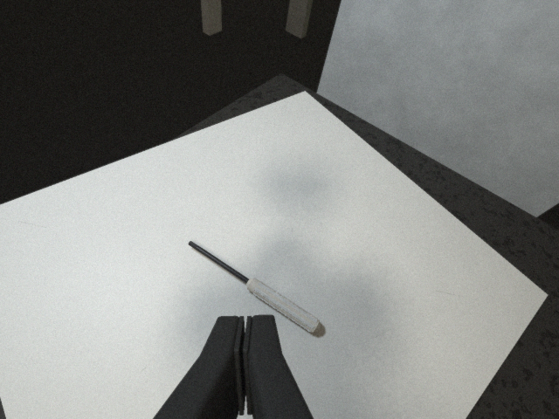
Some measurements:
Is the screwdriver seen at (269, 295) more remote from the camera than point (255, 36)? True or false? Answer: False.
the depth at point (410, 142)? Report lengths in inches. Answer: It's roughly 25.6 inches from the lens.
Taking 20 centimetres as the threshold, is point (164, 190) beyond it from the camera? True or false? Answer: True.
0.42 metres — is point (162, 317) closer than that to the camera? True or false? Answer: True.
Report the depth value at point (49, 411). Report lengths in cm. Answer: Maybe 21.8 centimetres.
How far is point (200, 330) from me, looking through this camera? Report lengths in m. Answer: Point (200, 330) sits about 0.263 metres away.
